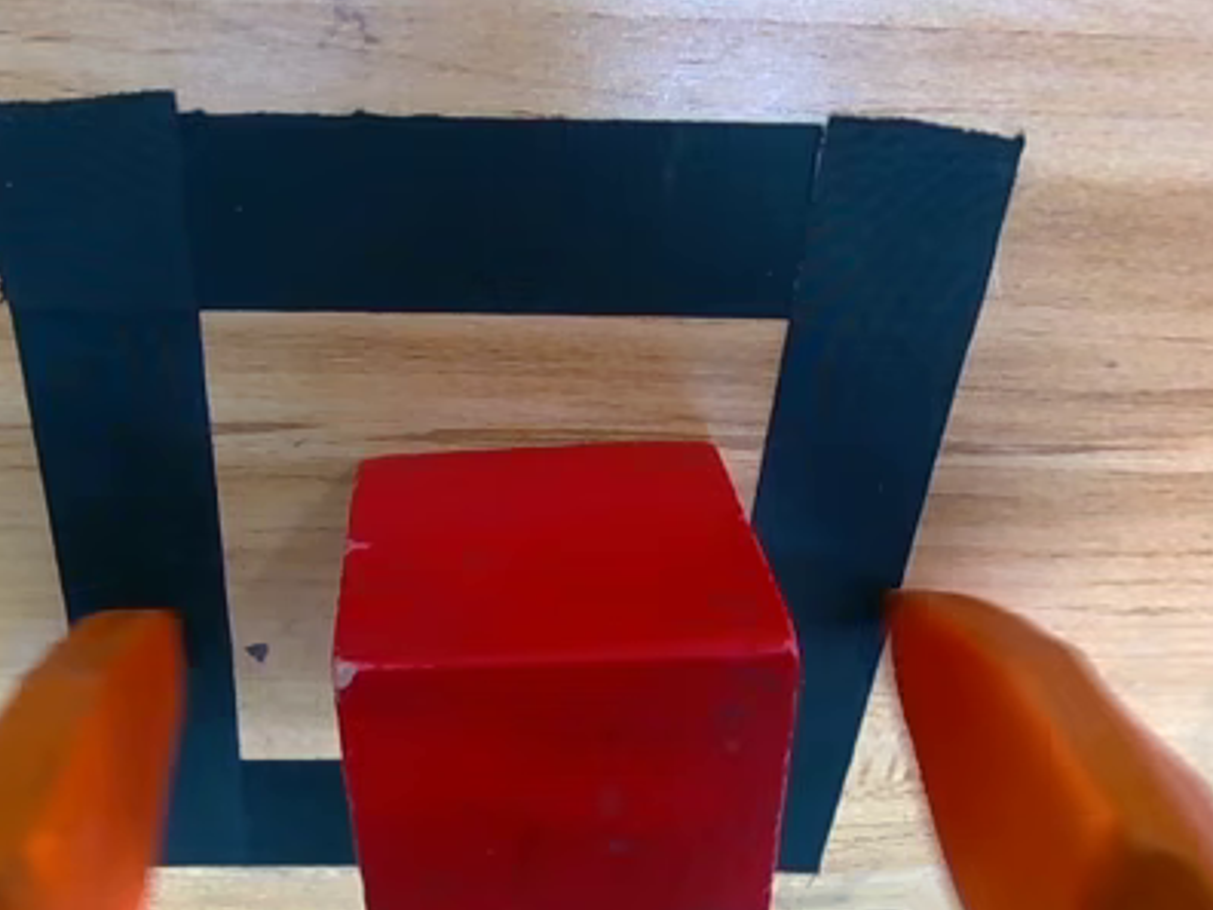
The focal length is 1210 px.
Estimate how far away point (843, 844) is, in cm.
16.9
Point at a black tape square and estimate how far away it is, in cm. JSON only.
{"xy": [491, 209], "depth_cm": 12.1}
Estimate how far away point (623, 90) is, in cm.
11.5
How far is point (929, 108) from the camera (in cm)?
11.6
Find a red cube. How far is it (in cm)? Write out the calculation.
Pixel: (562, 672)
Edge pixels: (339, 709), (795, 693)
Size in the image = sqrt((795 - 339)**2 + (709 - 693)**2) = 456 px
Actual size ~ 3.9 cm
Depth = focal length * actual size / size in the image = 1210 * 3.9 / 456 = 10.3 cm
